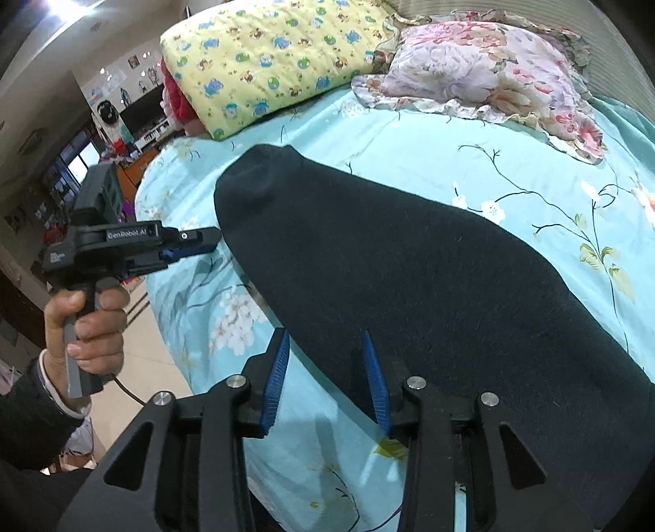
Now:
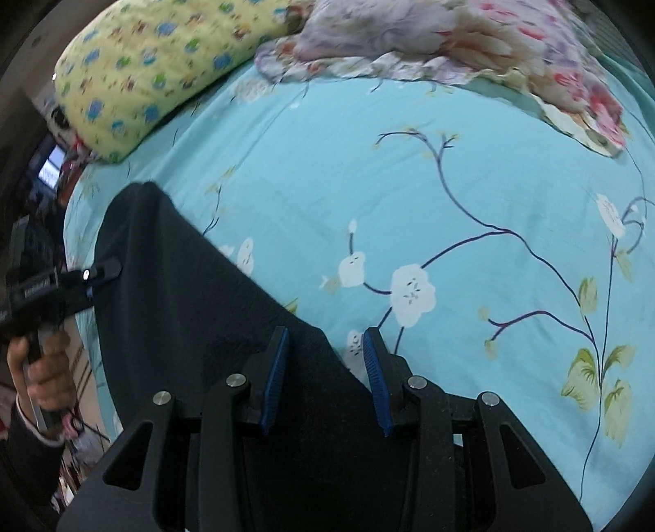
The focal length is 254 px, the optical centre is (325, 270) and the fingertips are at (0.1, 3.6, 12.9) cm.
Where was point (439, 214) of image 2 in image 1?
[498, 182]
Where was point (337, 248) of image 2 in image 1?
[449, 193]
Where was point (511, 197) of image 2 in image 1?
[532, 177]
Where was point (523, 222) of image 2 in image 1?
[540, 188]
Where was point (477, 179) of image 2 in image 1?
[514, 169]
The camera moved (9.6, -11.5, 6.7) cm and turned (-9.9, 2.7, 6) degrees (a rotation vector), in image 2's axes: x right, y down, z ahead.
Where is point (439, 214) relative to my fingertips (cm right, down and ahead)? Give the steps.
In image 1: (498, 182)
Lens distortion: too large to triangulate
Estimated depth: about 13.1 cm
Right of the camera: about 6.5 cm
Down from the camera: about -3.2 cm
Offset = (right, down, depth) - fingertips = (6.5, -3.2, 13.1) - (0.1, 3.6, 12.9) = (6.4, -6.8, 0.2) cm
Would the fingertips close on that exact spot? no
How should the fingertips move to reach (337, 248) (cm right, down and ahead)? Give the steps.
In image 1: (449, 193)
Lens distortion: too large to triangulate
Estimated depth: about 14.5 cm
Right of the camera = (x - centre x) * depth / focal length = (337 - 325) * 14.5 / 254 = 0.7 cm
Down from the camera = (y - centre y) * depth / focal length = (248 - 270) * 14.5 / 254 = -1.3 cm
Offset = (right, down, depth) - fingertips = (0.7, -1.3, 14.5) - (0.1, 3.6, 12.9) = (0.6, -4.9, 1.6) cm
Would the fingertips close on that exact spot? no
